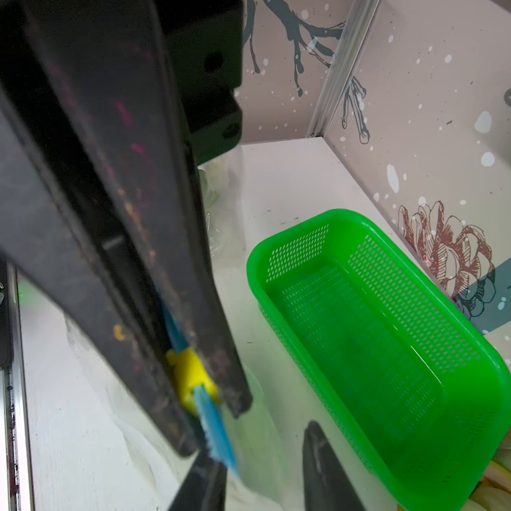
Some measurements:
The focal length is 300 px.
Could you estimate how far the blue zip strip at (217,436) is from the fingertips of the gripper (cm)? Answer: 3.6
